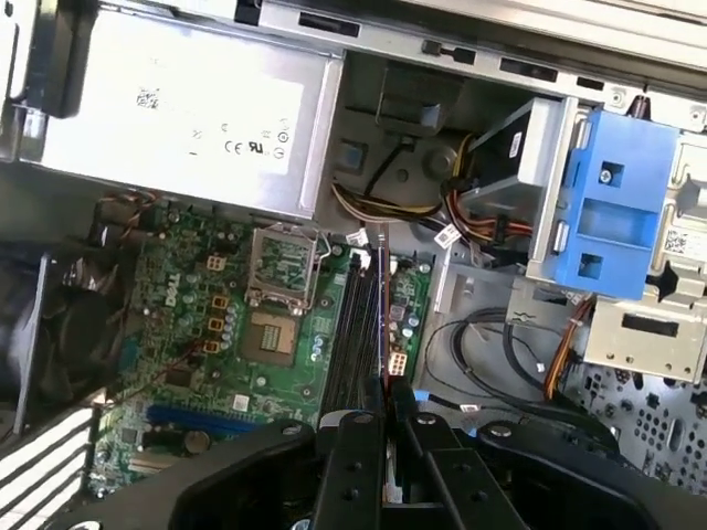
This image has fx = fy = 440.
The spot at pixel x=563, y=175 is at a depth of 205mm.
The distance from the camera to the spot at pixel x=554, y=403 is 334mm.
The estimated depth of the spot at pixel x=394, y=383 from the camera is 159mm.
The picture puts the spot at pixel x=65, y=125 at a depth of 199mm.
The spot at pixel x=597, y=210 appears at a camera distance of 204mm.
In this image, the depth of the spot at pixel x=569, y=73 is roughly 196mm.
